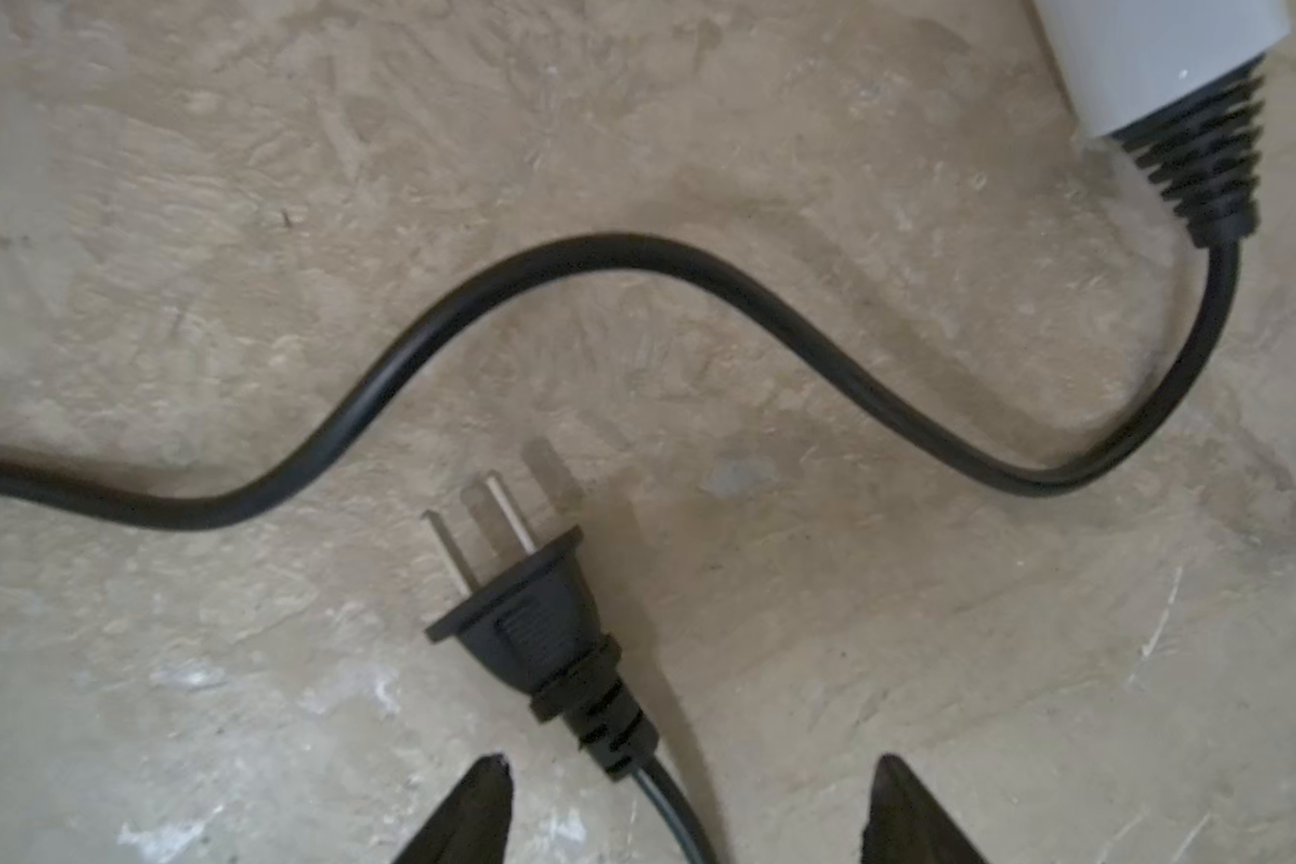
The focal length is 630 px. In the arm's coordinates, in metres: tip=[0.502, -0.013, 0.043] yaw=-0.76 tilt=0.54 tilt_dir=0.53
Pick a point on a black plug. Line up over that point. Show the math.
Black plug: pixel (526, 626)
Going straight down, the gripper lands at: (674, 731)
Gap right in the image ≈ -0.026 m
Gap up in the image ≈ 0.023 m
Image right, in the arm's axes = (cos(yaw), sin(yaw)) = (cos(-0.76), sin(-0.76)) = (0.725, -0.689)
Image up, in the arm's axes = (-sin(yaw), cos(yaw)) = (0.689, 0.725)
Move = gap right * image right + gap up * image up = -0.026 * (0.725, -0.689) + 0.023 * (0.689, 0.725) = (-0.003, 0.035) m
Target = tip + move = (0.502, -0.013) + (-0.003, 0.035) = (0.499, 0.022) m
Distance to move = sqrt((-0.003)^2 + 0.035^2) = 0.035 m
Lined up already (within 0.02 m)? 0.035 >= 0.02, so no
